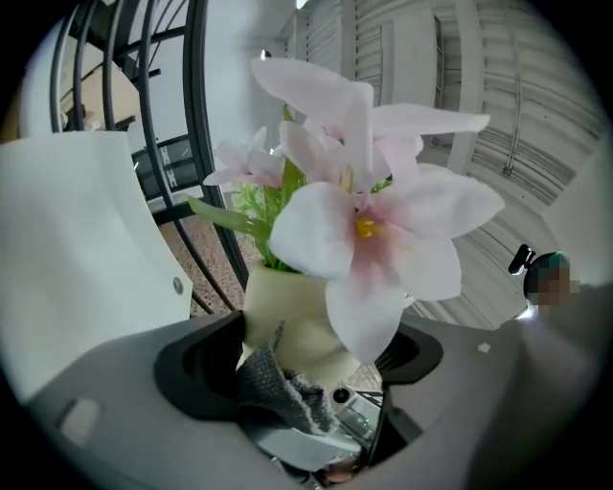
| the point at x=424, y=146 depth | 1.21 meters |
